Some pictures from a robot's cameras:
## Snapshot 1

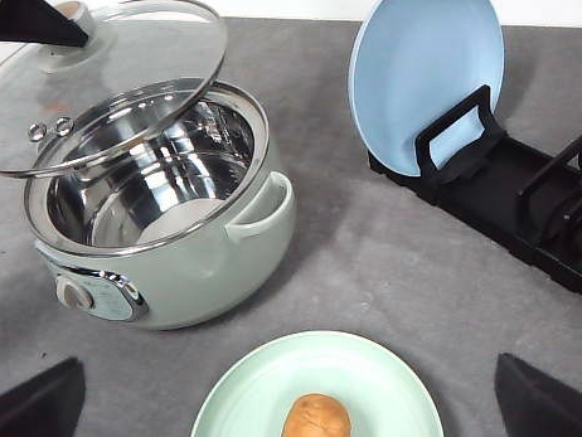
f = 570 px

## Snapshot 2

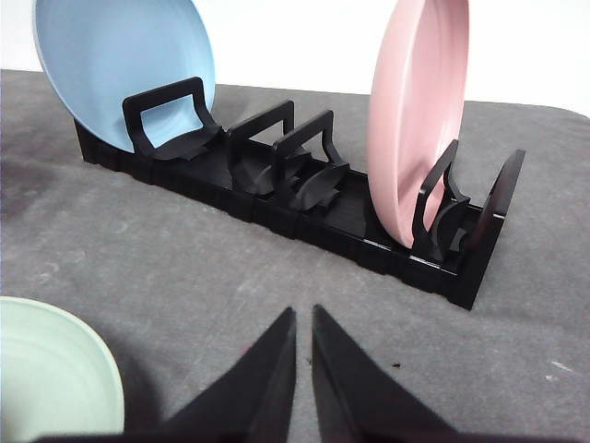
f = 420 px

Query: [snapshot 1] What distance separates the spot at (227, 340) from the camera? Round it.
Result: 21 inches.
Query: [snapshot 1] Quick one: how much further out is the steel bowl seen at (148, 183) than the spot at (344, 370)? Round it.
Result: Estimated 6 inches.
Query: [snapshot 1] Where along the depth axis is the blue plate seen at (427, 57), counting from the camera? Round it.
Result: 23 inches from the camera.
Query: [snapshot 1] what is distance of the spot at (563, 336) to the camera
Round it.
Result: 19 inches, roughly.
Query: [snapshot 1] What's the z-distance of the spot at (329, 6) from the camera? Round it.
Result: The camera is 35 inches from the spot at (329, 6).
